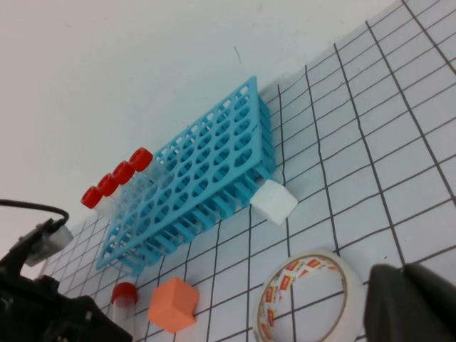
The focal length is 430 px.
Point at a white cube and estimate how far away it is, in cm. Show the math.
Location: (273, 199)
Endpoints: (259, 189), (289, 214)
Apparent size = sqrt((289 - 259)**2 + (214 - 189)**2) = 39 px
Real size ~ 3.7 cm
Distance from the camera = focal length * real size / apparent size = 430 * 3.7 / 39 = 40.8 cm
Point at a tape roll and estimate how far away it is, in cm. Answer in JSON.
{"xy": [309, 261], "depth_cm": 33.9}
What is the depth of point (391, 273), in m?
0.105
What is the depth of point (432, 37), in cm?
42.8
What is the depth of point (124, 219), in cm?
54.1
